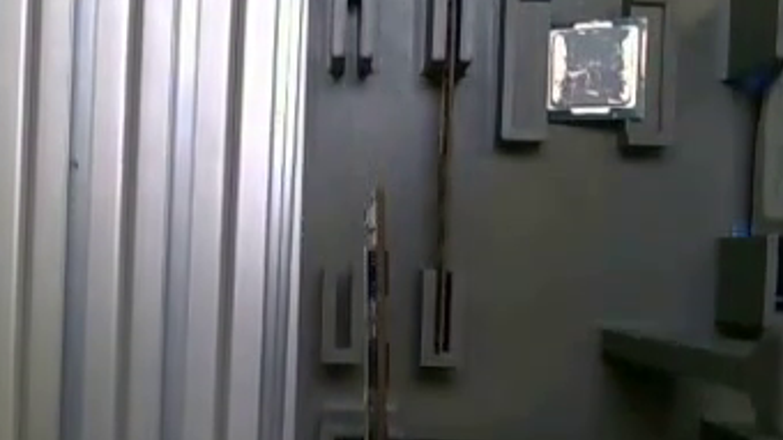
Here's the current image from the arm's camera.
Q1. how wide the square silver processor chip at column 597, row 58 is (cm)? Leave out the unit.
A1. 3.4

